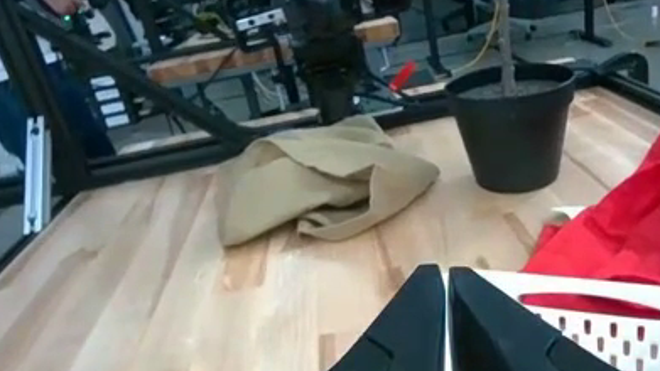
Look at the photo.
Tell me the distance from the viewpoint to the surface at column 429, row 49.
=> Roughly 180.2 in from the viewpoint.
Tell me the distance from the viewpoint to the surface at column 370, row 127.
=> Roughly 27.2 in from the viewpoint.
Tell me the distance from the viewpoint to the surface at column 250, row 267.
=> Roughly 19.1 in from the viewpoint.
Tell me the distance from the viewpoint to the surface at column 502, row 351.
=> Roughly 2.7 in from the viewpoint.
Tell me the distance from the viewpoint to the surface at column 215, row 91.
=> Roughly 69.2 in from the viewpoint.
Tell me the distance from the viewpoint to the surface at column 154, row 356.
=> Roughly 15.7 in from the viewpoint.
